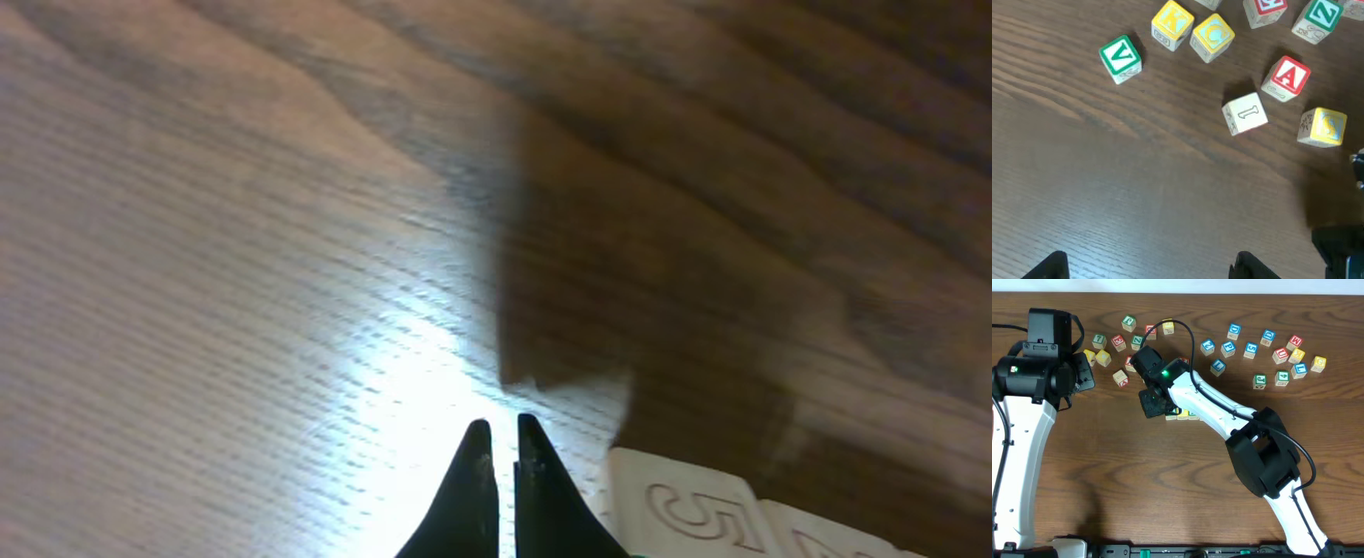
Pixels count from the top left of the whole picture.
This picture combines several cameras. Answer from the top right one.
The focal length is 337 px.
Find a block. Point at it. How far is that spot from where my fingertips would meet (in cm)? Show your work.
Where the fingertips would meet: at (1143, 271), depth ≈ 9.5 cm
Block: at (1289, 76), depth ≈ 31.1 cm
Forward = object depth − fingertip depth = 31.1 − 9.5 = 21.6 cm
Right of the fingertips ≈ 13.2 cm
Down from the fingertips ≈ -10.4 cm
Distance = √(forward² + right² + down²) = √(21.6² + 13.2² + (-10.4)²) = 27.4 cm
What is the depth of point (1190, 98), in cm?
34.0
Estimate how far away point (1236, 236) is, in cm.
33.1
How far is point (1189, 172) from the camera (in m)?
0.34
